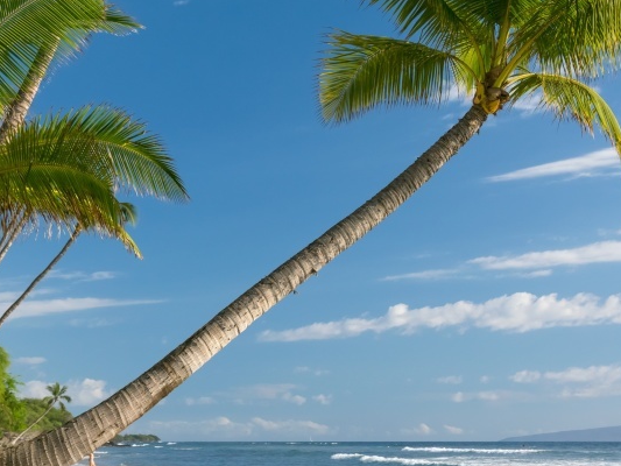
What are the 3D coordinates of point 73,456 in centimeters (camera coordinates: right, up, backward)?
(-176, -166, -658)

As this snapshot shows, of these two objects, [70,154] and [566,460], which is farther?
[566,460]

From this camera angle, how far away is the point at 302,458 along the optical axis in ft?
216

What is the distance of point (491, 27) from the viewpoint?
9500mm

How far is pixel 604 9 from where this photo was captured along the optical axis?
8.70 metres

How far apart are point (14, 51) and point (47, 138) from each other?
95 cm

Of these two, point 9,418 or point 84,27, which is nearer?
point 84,27

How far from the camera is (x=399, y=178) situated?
8315mm

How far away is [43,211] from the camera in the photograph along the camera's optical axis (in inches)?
367

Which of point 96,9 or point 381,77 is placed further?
point 381,77

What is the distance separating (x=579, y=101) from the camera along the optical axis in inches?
382

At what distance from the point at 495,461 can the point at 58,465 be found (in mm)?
46476

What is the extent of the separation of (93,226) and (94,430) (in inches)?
132

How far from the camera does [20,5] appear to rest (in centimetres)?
823

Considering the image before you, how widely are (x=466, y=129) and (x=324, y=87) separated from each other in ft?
7.54

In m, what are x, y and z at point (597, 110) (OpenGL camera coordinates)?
(3.19, 1.37, -9.68)

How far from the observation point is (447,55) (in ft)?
31.7

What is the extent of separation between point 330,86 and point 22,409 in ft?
151

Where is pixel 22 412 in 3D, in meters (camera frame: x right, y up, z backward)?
(-16.68, -10.41, -51.01)

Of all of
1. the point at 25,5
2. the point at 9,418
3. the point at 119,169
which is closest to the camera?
the point at 25,5

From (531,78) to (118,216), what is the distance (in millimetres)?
4716

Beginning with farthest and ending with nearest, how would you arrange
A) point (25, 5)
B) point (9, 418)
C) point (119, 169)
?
point (9, 418)
point (119, 169)
point (25, 5)

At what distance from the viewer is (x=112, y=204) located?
29.4 feet
